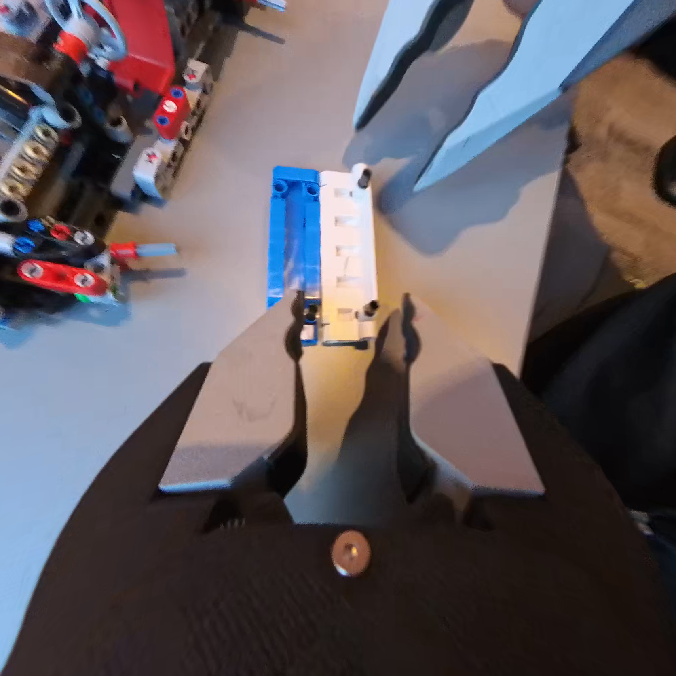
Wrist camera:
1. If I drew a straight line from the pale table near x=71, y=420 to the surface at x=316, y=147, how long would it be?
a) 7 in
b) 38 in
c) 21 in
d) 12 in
a
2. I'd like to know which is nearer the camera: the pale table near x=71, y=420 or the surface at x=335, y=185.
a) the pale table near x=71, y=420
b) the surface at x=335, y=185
a
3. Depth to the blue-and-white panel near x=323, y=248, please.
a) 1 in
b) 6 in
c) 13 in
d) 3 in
b
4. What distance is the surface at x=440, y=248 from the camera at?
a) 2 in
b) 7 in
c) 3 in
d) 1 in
b
